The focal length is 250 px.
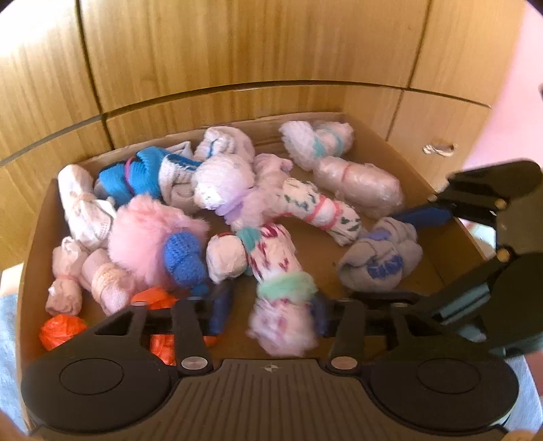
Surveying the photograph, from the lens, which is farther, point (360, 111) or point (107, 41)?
point (360, 111)

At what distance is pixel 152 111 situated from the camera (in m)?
0.198

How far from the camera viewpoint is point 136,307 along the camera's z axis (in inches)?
3.44

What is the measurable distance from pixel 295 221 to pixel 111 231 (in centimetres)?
14.3

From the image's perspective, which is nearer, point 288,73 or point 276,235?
point 276,235

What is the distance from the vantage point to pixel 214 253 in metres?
0.152

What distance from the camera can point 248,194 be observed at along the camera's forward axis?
6.91 inches

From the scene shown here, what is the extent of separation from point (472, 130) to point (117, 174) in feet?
2.047

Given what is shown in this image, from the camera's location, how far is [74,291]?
0.439 feet

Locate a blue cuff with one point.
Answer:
[185,261]

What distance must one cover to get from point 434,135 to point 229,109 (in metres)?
0.366

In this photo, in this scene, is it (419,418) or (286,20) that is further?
(286,20)

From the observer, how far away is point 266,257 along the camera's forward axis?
0.148 m

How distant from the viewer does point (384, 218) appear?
0.568 feet

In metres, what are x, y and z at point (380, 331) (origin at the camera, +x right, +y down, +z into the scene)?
(0.044, 0.039, 0.086)

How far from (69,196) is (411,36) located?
0.397 meters

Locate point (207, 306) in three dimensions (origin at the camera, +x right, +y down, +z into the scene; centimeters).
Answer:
(-2.5, 3.0, 9.9)

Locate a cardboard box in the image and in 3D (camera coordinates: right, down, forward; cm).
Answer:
[412,184], at (12.7, -4.3, 19.5)

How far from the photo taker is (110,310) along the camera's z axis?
0.128m

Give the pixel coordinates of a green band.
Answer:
(281, 288)
